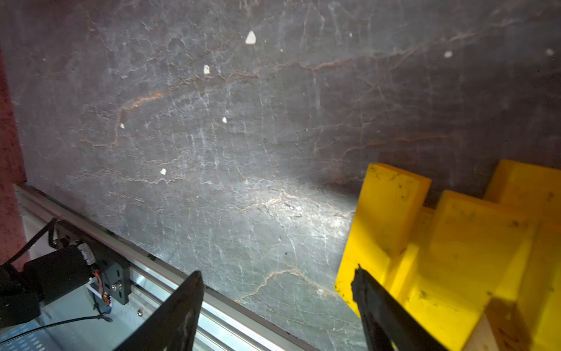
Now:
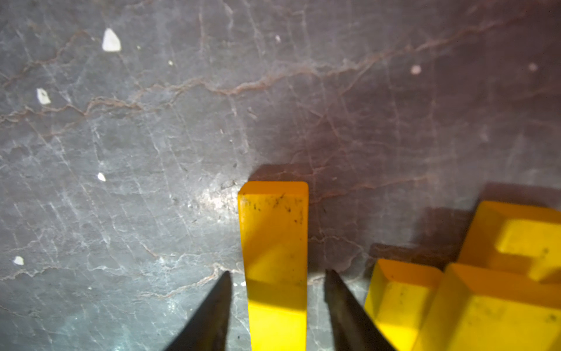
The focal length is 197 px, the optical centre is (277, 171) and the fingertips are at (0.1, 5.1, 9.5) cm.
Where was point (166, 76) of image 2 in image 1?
[277, 58]
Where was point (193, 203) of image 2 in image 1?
[276, 142]
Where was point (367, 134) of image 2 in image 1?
[406, 99]
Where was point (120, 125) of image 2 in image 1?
[244, 88]
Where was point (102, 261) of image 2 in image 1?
[210, 178]
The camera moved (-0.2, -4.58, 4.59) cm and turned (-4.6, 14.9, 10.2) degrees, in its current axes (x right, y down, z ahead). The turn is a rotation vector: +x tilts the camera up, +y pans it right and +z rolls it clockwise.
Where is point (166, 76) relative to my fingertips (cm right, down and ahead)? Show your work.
In image 1: (277, 58)
Lens distortion: small, but non-square pixels can throw off triangulation
Estimated depth ~ 8.7 cm
Right of the camera ~ -4.9 cm
Down from the camera ~ -3.9 cm
From the fingertips = (right, down, depth) - fingertips = (-4.9, -3.9, 8.7) - (0.1, 5.1, 9.5) = (-5.0, -9.0, -0.8) cm
Would the fingertips close on that exact spot? no
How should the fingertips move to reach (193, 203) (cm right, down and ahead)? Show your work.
In image 1: (276, 142)
Lens distortion: small, but non-square pixels can throw off triangulation
Estimated depth ~ 10.2 cm
Right of the camera ~ -4.3 cm
Down from the camera ~ 1.5 cm
From the fingertips = (right, down, depth) - fingertips = (-4.3, 1.5, 10.2) - (0.1, 5.1, 9.5) = (-4.4, -3.6, 0.7) cm
Would the fingertips close on that exact spot? no
